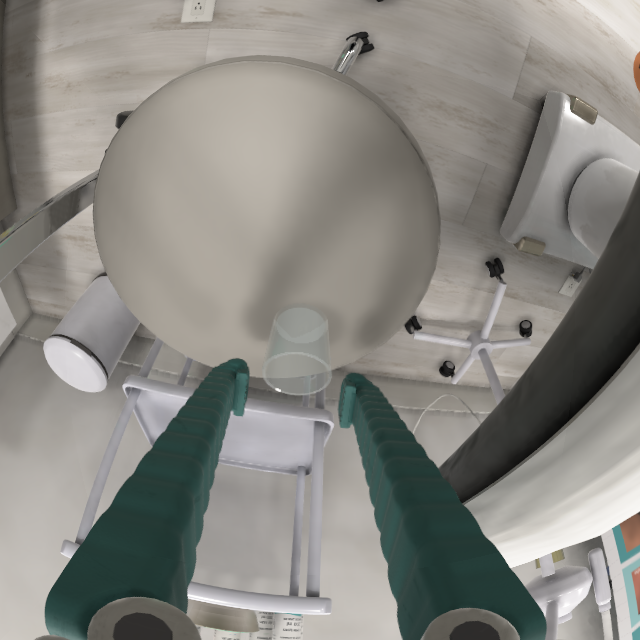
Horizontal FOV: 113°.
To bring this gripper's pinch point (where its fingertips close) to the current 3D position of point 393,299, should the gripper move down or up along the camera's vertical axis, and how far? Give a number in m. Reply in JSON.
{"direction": "up", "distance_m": 0.089}

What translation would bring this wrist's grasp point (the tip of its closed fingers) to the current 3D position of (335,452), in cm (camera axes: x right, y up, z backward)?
(7.5, -37.3, -72.4)

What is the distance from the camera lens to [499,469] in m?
0.182

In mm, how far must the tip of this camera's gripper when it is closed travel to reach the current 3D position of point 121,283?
238

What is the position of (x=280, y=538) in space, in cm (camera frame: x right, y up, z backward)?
(-11.2, -61.7, -77.1)

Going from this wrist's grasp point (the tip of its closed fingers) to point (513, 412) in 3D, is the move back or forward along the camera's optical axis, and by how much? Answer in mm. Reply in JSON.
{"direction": "back", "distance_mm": 121}

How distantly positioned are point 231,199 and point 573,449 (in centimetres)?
29.2

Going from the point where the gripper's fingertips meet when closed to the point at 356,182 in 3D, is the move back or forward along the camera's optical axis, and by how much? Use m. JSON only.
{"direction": "back", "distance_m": 0.042}

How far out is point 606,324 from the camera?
109 millimetres

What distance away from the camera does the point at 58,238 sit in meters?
0.887

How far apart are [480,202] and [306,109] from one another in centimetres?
76.8

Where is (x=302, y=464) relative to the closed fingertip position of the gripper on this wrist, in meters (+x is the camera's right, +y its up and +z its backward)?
(-0.023, -0.320, -0.518)

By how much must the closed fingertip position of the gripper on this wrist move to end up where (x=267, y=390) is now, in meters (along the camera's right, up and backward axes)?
(-0.166, -0.188, -0.853)

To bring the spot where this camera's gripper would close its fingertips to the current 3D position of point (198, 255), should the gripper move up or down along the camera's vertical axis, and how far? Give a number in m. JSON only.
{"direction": "up", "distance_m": 0.130}

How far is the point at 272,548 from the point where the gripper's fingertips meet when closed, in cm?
73.3

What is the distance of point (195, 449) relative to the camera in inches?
4.28

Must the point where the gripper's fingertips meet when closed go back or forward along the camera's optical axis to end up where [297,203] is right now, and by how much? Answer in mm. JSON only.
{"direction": "back", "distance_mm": 33}

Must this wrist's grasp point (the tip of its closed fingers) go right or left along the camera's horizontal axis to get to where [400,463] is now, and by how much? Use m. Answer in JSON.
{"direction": "right", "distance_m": 0.056}

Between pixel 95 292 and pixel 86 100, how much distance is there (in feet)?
2.009

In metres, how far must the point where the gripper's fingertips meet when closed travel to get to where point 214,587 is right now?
0.364
